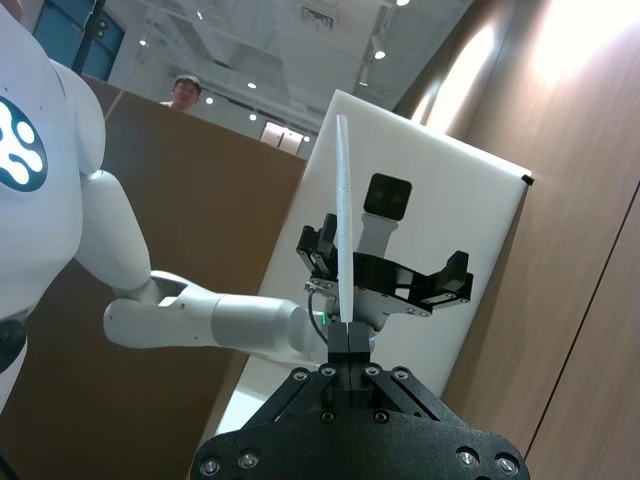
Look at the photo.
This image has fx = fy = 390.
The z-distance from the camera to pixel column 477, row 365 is 0.877 metres.
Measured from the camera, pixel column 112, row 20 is 4.600 metres away.
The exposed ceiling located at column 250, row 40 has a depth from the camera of 4.272 metres.
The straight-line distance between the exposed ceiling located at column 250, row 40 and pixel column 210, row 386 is 4.205 metres.
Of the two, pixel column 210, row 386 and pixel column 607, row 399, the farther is pixel column 210, row 386.
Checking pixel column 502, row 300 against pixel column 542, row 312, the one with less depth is pixel column 542, row 312.
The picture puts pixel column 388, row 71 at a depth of 4.047 metres.
